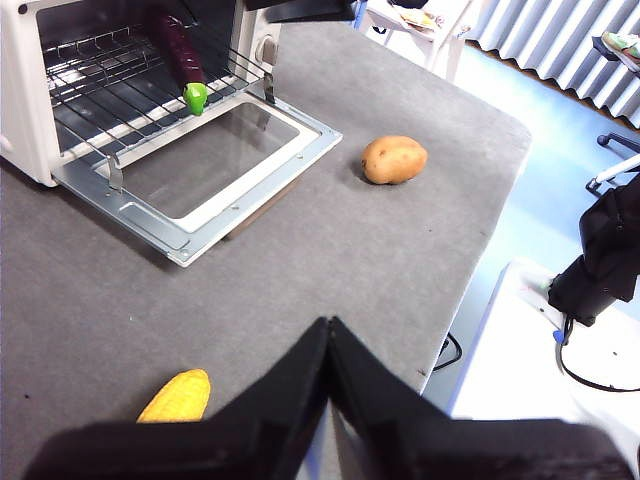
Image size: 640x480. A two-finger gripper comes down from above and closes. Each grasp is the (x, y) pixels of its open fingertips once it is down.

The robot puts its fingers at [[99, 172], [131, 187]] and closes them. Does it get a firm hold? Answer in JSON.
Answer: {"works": false, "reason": "blocked"}

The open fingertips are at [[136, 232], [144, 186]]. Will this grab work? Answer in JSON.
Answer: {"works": false, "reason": "misses"}

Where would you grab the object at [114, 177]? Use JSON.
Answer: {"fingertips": [[103, 196], [125, 162]]}

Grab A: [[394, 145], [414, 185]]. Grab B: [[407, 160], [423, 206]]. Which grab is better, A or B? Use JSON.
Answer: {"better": "A", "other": "finger_hits_object"}

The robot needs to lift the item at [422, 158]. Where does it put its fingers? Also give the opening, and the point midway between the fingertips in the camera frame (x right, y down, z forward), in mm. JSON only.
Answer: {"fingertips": [[361, 149], [422, 176]], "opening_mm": 90, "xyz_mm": [87, -104, 611]}

